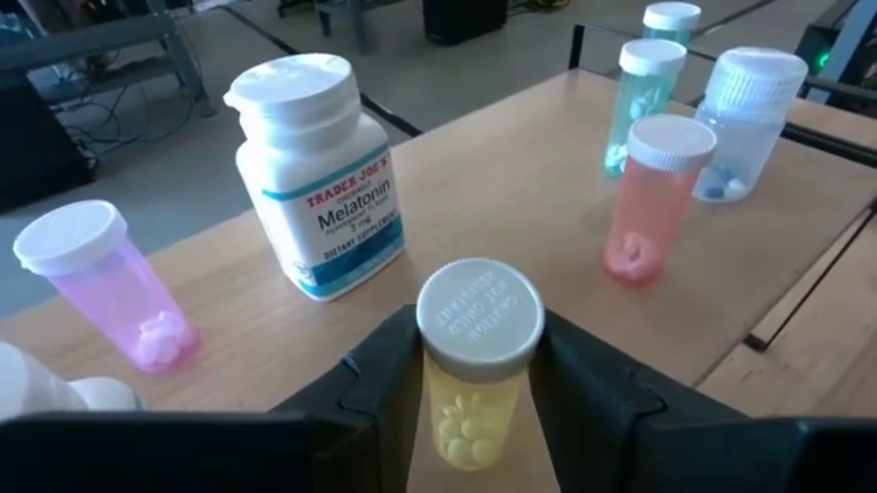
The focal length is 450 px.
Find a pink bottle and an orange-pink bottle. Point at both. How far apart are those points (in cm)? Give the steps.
Pink bottle: at (106, 285), depth ≈ 13.6 cm
Orange-pink bottle: at (651, 196), depth ≈ 14.8 cm
Gap in the image plane ≈ 17.6 cm
Depth gap = 14.8 - 13.6 = 1.2 cm
Total distance = sqrt(gap in the image plane^2 + depth gap^2) = sqrt(17.6^2 + 1.2^2) = 17.6 cm
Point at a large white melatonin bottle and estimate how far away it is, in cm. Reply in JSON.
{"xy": [318, 174], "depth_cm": 14.3}
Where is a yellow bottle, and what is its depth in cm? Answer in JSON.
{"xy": [477, 359], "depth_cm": 8.9}
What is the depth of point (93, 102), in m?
2.599
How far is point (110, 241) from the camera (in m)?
0.130
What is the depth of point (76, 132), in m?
2.364
